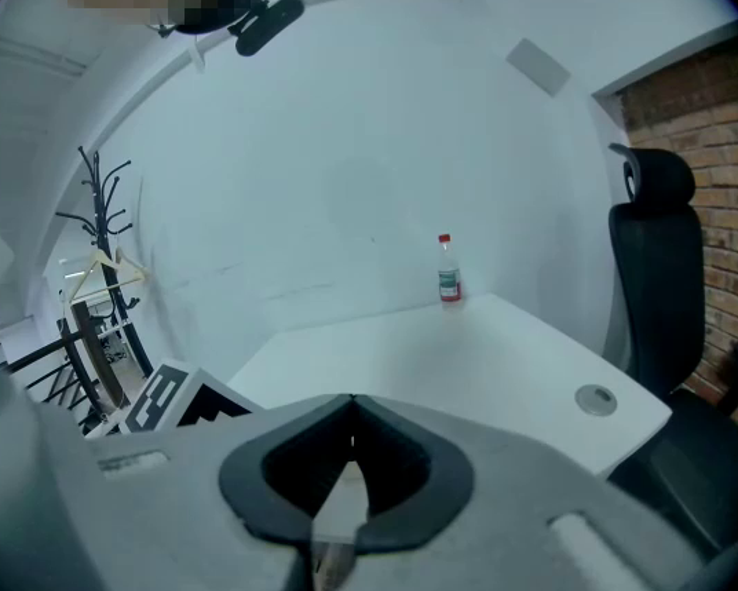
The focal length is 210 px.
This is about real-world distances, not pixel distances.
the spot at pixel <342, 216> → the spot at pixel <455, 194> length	37.1 centimetres.
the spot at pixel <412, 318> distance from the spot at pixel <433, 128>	61.8 centimetres.
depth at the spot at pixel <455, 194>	60.1 centimetres.
